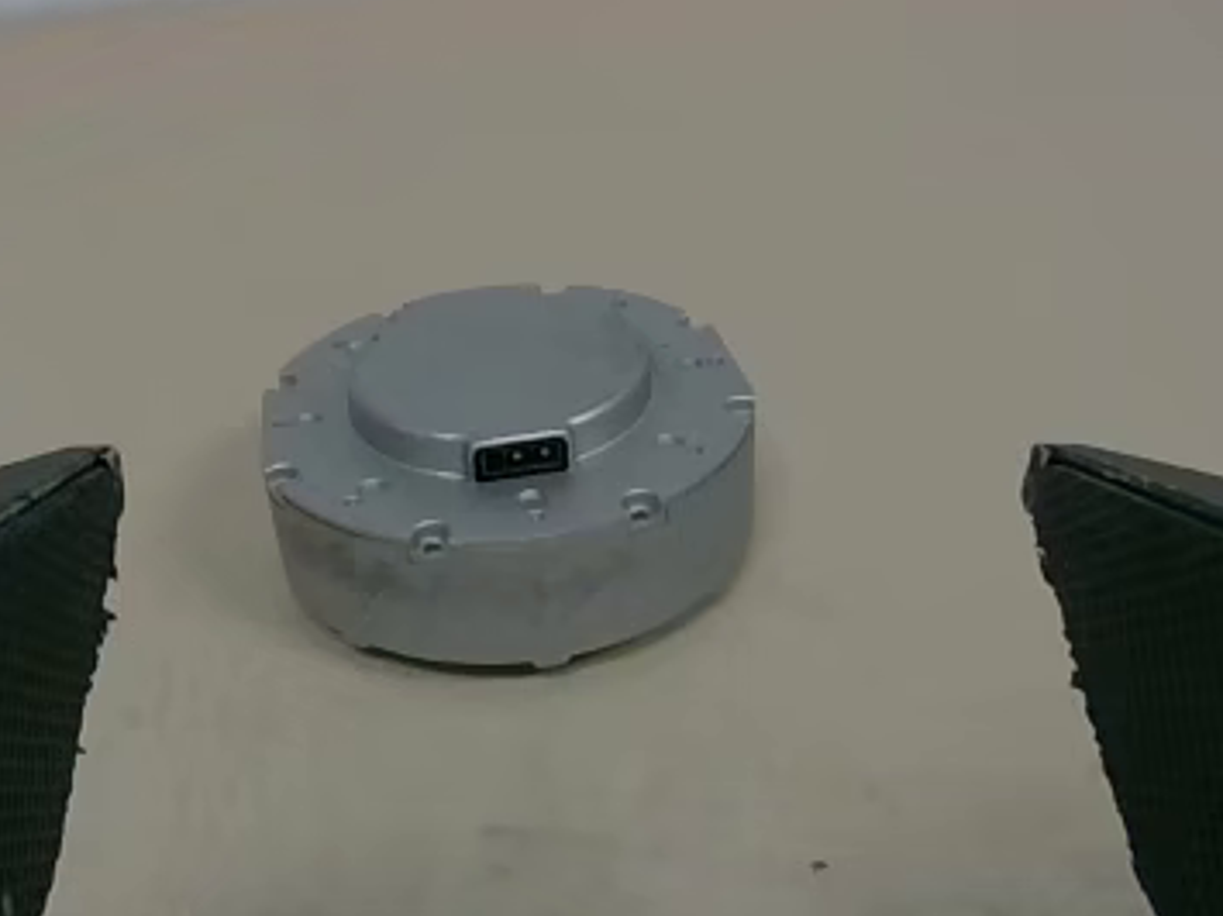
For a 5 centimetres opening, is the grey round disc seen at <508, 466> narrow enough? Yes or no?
no
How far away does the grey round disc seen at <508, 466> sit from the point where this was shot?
about 21.8 centimetres
